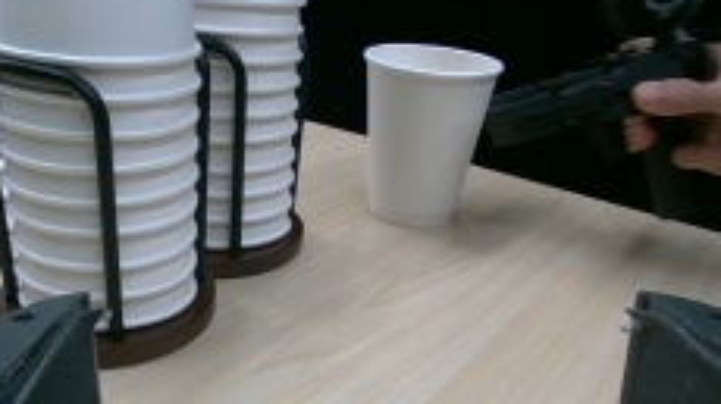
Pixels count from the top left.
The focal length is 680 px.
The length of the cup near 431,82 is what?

roughly 0.125 meters

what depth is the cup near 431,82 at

roughly 0.408 meters

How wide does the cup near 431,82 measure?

roughly 0.071 meters

